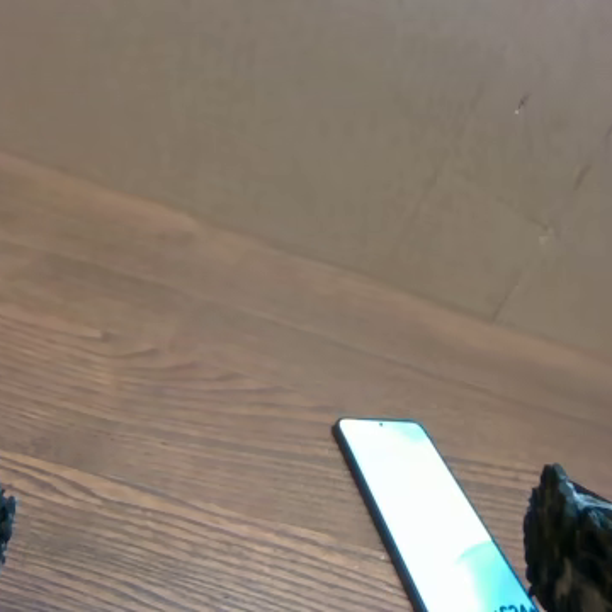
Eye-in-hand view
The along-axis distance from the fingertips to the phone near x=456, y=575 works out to 0.140 metres.
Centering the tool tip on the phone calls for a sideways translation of 0.102 metres right.
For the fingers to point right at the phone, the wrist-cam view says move down.
